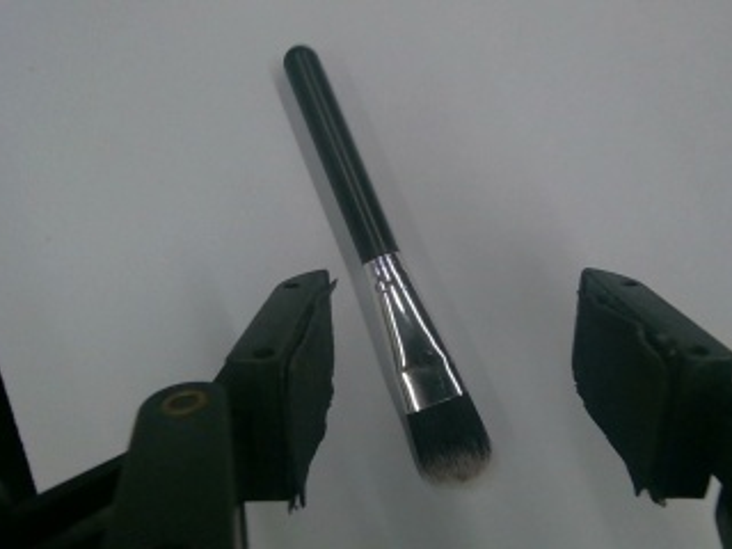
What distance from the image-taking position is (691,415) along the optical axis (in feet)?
0.220

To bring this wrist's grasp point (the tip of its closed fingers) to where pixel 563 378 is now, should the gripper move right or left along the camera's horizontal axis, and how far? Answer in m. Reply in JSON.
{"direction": "right", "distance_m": 0.044}

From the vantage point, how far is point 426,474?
0.141 meters

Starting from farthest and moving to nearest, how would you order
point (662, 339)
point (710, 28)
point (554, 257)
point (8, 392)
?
point (710, 28) → point (554, 257) → point (8, 392) → point (662, 339)

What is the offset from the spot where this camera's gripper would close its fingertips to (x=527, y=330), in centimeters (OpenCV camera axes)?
(3.3, 1.2, 4.5)

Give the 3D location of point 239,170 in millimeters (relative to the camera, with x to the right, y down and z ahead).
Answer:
(-38, -32, 156)

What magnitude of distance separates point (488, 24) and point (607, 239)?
8.9 cm

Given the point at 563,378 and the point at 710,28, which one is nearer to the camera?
the point at 563,378

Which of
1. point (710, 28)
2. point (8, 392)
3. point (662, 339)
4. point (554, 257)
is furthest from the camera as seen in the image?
point (710, 28)

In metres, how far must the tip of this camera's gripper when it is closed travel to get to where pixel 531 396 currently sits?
0.061

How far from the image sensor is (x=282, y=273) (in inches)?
5.95

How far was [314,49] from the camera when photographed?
0.549 feet

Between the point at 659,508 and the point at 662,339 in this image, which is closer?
the point at 662,339

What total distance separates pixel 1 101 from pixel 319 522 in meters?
0.149

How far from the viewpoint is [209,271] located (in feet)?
0.488

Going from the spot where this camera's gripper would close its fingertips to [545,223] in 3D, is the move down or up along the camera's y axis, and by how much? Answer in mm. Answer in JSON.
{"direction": "up", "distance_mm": 24}

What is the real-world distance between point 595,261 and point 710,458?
10.4 centimetres

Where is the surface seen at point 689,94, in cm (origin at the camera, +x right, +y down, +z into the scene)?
(12.7, -7.0, 18.3)

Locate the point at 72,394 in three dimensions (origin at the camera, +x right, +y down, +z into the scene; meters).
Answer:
(-0.077, 0.032, 0.138)

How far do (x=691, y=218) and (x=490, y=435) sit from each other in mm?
110

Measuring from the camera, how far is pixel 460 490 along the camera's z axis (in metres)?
0.144

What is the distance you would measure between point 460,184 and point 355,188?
38 millimetres

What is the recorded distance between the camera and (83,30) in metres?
0.159

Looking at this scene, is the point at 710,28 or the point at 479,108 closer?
the point at 479,108

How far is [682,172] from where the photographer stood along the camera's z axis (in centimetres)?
17.5

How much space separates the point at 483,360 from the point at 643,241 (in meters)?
0.074

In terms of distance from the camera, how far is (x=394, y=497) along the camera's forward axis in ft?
0.465
